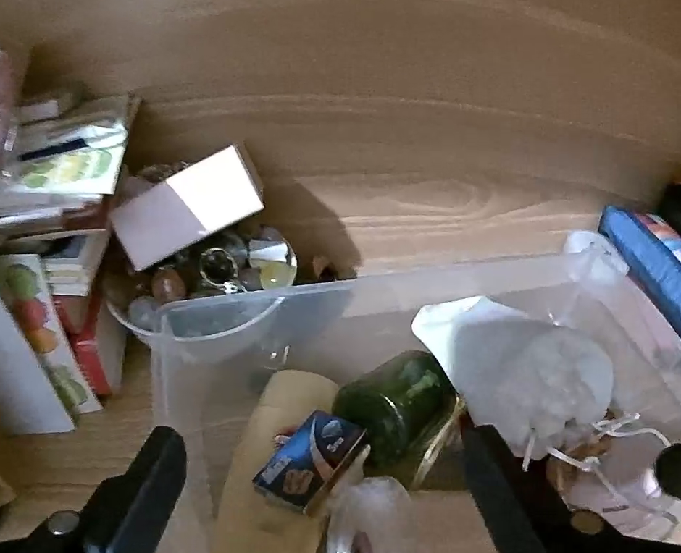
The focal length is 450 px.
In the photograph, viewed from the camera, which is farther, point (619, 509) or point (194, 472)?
point (194, 472)

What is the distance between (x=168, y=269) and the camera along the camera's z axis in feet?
0.69

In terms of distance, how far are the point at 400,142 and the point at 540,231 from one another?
0.529ft

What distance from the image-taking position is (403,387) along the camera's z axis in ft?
0.66

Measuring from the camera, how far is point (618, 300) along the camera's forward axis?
23.8cm

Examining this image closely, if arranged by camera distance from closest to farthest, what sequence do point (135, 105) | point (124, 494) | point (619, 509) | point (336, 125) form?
point (124, 494) < point (619, 509) < point (135, 105) < point (336, 125)

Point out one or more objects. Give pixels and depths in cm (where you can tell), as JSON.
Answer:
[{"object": "clear plastic bin", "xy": [479, 284]}, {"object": "wood desk", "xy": [471, 197], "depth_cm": 32.5}, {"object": "cream-coloured packet", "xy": [251, 518], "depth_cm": 15.8}, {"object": "dark green jar", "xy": [395, 407], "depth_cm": 19.3}]

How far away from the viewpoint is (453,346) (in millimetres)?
201

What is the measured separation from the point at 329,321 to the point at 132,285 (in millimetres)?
103

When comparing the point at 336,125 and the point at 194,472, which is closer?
the point at 194,472

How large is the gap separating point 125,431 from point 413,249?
24.0 cm

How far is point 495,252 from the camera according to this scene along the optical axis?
1.192 ft

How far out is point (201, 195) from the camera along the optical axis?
0.657 ft

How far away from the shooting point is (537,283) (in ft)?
0.81

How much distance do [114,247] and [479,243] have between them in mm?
271

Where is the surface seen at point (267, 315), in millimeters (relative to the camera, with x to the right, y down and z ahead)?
(-34, 18, 207)

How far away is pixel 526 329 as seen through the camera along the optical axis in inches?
7.80

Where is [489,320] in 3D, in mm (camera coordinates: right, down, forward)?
(72, 20, 207)
